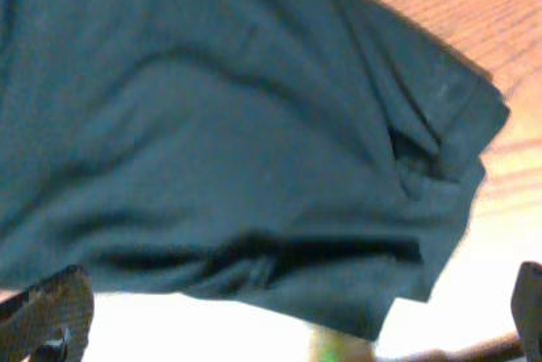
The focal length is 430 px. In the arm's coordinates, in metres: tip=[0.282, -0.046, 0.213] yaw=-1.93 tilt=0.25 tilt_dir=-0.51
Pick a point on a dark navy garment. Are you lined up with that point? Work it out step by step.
Dark navy garment: pixel (175, 121)
Spot straight below the gripper: (288, 134)
Gap right in the picture ≈ -0.084 m
Gap up in the picture ≈ 0.009 m
Picture right, in the arm's axes = (cos(yaw), sin(yaw)) = (cos(-1.93), sin(-1.93)) = (-0.352, -0.936)
Picture up, in the arm's axes = (-sin(yaw), cos(yaw)) = (0.936, -0.352)
Move = gap right × picture right + gap up × picture up = -0.084 × (-0.352, -0.936) + 0.009 × (0.936, -0.352) = (0.038, 0.075) m
Target = tip + move = (0.282, -0.046) + (0.038, 0.075) = (0.320, 0.029) m
Length of the move = √(0.038² + 0.075²) = 0.084 m
Lined up (within 0.02 m)? 0.084 ≥ 0.02, so no
